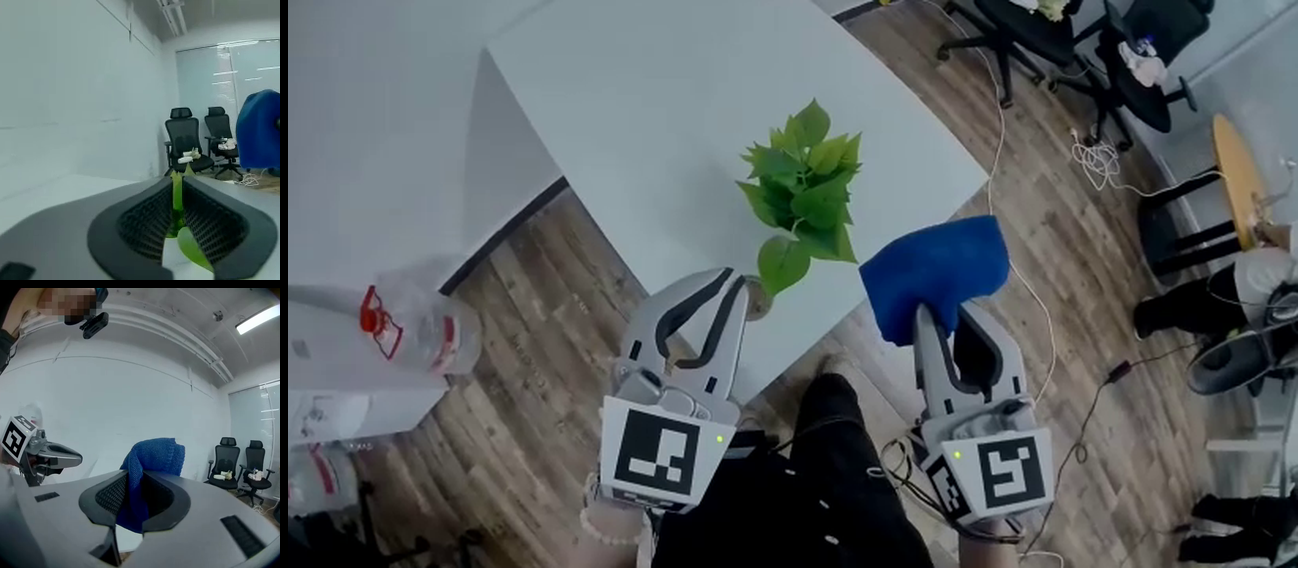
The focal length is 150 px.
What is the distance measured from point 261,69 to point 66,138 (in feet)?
9.289

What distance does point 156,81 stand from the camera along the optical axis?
2174mm

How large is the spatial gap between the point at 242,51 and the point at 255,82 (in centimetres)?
60.3

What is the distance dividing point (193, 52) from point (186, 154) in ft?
5.914

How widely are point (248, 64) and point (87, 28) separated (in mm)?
2439

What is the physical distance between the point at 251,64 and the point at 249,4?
3.965 ft

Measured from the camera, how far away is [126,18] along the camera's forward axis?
1372 mm

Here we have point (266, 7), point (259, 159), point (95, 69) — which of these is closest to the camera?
point (259, 159)

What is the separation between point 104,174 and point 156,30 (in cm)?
246.4

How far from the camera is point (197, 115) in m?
2.439

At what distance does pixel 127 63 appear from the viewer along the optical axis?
1.473 m

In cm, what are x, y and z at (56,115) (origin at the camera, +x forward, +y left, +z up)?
(84.1, 49.1, 12.8)

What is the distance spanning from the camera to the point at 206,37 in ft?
6.684

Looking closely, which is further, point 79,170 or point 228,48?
point 228,48

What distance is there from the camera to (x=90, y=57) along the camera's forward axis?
1020mm

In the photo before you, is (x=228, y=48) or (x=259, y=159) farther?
(x=228, y=48)

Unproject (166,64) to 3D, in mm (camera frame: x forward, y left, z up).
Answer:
(2457, -457, 1387)

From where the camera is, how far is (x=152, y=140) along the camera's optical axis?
6.610ft

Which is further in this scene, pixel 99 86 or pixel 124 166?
pixel 124 166

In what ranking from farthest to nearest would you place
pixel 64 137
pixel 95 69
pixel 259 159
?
1. pixel 95 69
2. pixel 64 137
3. pixel 259 159

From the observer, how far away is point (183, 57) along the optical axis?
2.313 m

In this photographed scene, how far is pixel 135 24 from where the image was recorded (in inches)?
60.94

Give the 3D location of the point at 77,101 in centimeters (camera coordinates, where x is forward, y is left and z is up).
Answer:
(97.4, 42.3, 24.4)
